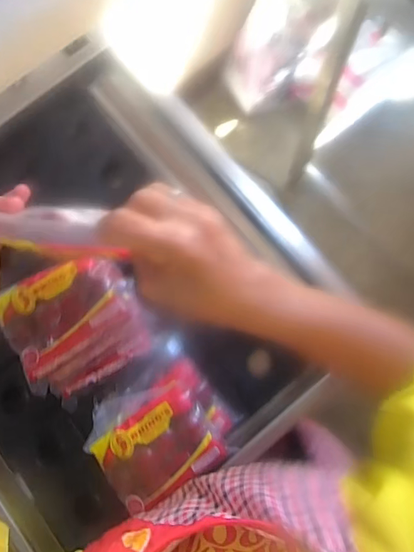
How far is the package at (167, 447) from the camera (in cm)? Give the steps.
Opposite edges: (108, 481), (225, 409)
True span ≈ 16.1 cm
Span in pixels = √((225 − 108)² + (481 − 409)²) = 137 px
Focal length ≈ 400 px
Depth = focal length × true span ÷ span in pixels = 400 × 16.1 ÷ 137 = 47.0 cm
